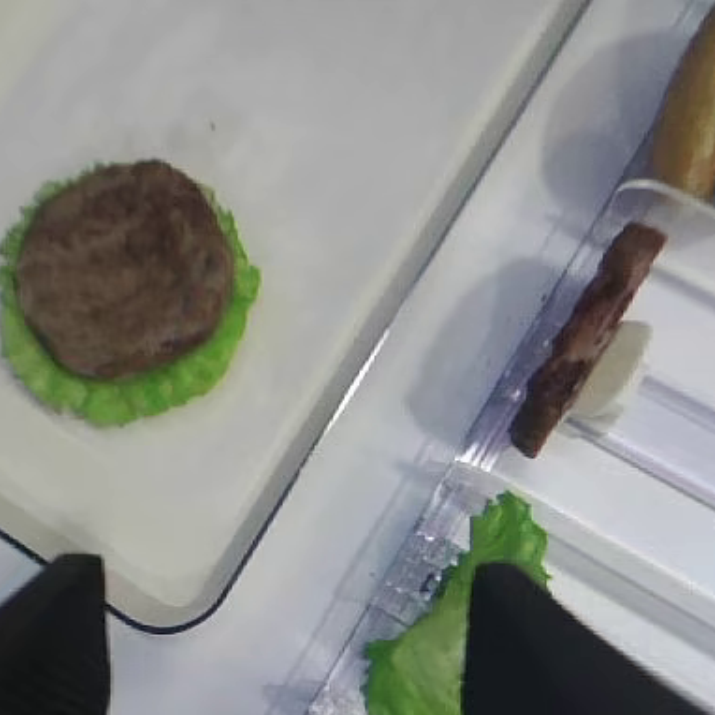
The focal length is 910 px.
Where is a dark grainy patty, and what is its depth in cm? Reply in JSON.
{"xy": [126, 272], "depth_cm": 37.7}
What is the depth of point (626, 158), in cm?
39.4
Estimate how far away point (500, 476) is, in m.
0.380
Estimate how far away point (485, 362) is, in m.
0.390
